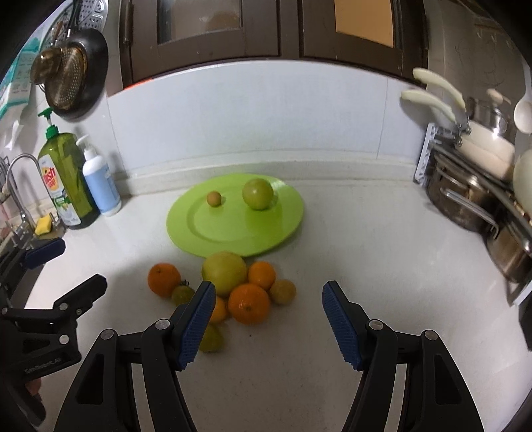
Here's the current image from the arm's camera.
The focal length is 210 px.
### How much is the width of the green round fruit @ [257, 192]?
Best guess: 49 mm.

